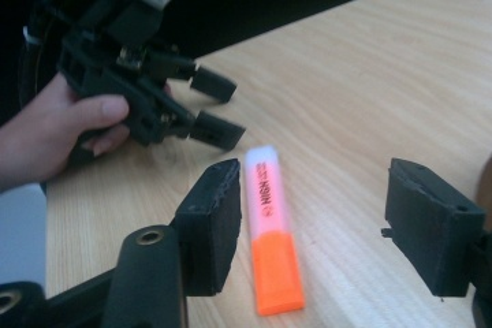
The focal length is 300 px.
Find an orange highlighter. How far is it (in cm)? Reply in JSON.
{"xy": [276, 272], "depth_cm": 16.0}
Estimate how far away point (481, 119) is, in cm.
23.9
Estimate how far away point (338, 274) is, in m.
0.17
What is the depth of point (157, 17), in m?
0.20
